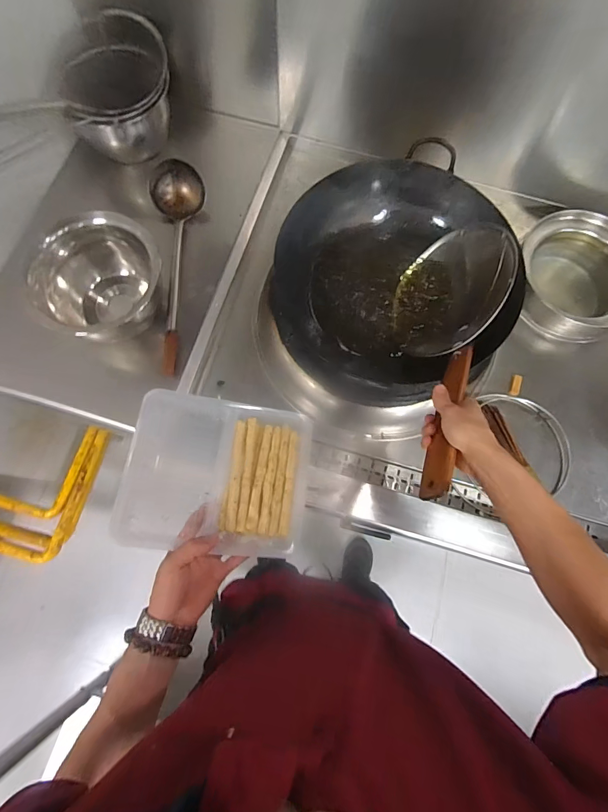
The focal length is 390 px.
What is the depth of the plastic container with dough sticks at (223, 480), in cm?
53.5
